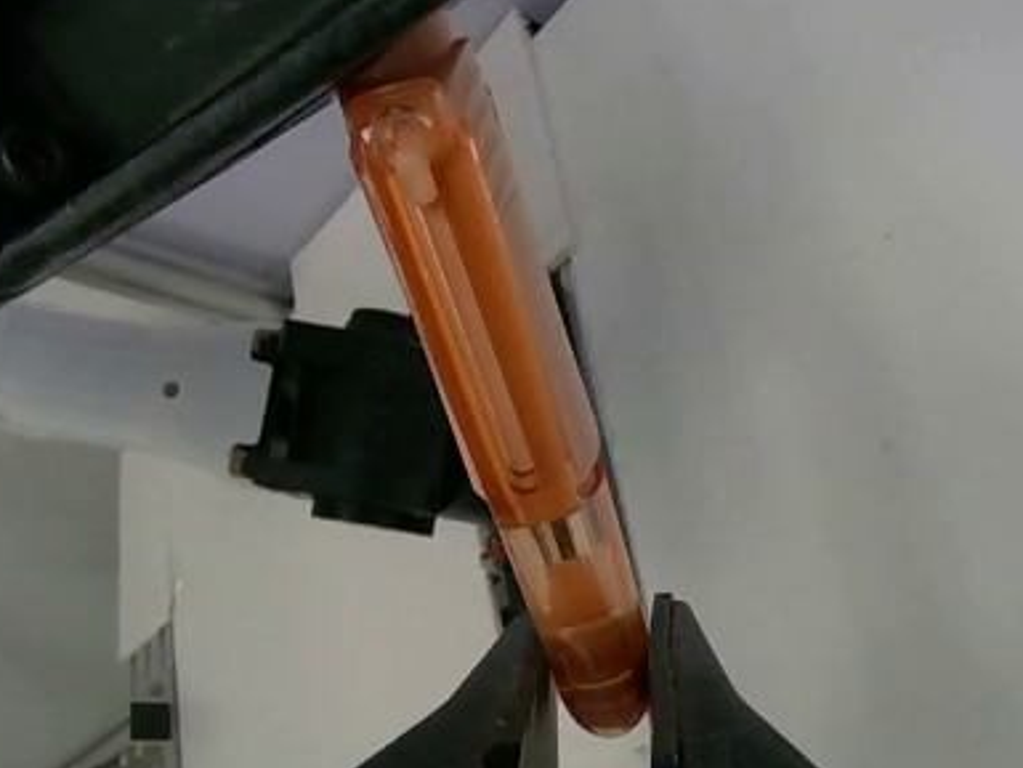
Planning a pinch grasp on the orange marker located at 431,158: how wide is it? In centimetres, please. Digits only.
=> 1.4
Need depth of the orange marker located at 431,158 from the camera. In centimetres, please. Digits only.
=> 8.9
